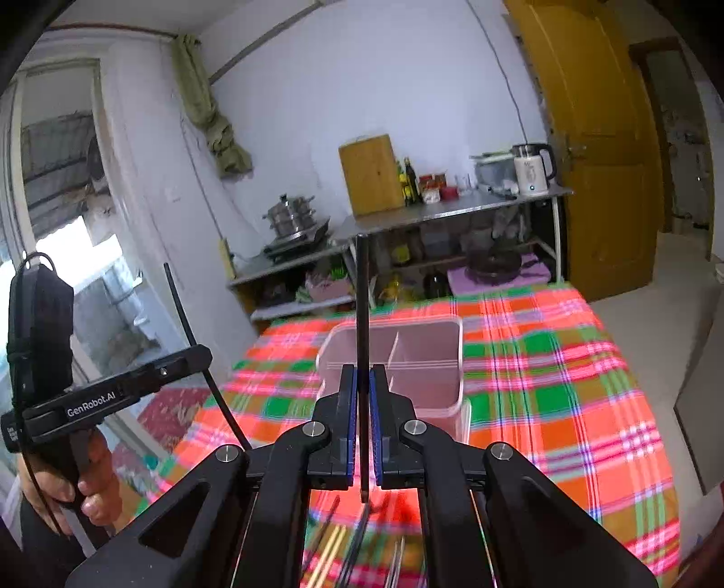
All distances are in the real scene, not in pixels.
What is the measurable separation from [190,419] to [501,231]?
2.27 meters

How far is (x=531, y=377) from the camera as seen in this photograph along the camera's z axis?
32.1 centimetres

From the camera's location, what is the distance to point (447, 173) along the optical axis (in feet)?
4.67

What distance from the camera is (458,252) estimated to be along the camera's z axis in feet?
4.93

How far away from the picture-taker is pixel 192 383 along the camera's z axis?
188.3cm

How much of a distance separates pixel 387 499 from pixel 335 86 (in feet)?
5.91

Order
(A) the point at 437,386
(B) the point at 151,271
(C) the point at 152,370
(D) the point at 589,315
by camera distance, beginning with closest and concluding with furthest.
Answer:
1. (C) the point at 152,370
2. (A) the point at 437,386
3. (D) the point at 589,315
4. (B) the point at 151,271

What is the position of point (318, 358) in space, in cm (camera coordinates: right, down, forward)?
(-4.5, 5.9, 29.5)

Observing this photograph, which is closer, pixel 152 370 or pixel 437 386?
pixel 152 370

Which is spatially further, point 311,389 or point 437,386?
point 311,389

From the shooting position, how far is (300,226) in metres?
1.41

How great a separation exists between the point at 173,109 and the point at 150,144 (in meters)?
0.31

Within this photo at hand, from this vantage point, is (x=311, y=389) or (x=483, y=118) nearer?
(x=311, y=389)

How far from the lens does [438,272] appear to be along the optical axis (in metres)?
1.63

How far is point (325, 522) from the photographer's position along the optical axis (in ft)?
0.79

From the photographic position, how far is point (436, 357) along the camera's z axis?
0.29m

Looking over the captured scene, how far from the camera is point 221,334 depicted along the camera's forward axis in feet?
4.58

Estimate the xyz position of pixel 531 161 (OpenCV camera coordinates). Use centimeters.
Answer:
(74.2, -61.6, 92.2)

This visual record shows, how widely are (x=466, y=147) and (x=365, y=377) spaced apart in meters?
1.64

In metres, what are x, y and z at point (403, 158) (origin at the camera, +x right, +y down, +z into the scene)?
(0.251, -0.830, 1.431)

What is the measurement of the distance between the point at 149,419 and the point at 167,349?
2.047 ft

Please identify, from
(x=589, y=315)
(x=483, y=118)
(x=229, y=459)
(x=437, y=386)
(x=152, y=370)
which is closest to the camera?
(x=229, y=459)

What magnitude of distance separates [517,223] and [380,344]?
4.740 feet
